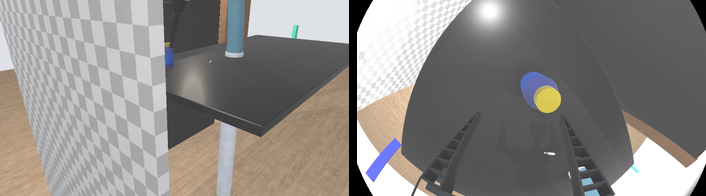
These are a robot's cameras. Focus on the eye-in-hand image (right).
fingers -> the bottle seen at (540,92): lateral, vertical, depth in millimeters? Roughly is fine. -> right by 23 millimeters, up by 24 millimeters, forward by 15 millimeters
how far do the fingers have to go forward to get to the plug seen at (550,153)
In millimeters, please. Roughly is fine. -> 75 millimeters
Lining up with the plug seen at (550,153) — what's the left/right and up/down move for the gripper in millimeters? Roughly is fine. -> right by 63 millimeters, down by 190 millimeters
